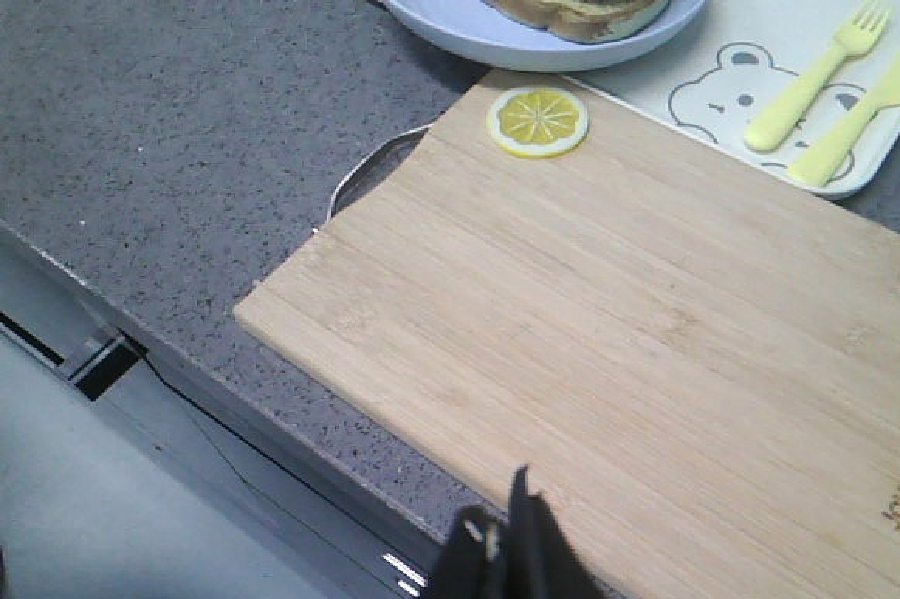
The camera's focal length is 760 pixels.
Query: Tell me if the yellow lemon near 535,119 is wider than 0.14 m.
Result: no
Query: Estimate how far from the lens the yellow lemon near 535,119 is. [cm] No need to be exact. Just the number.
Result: 44
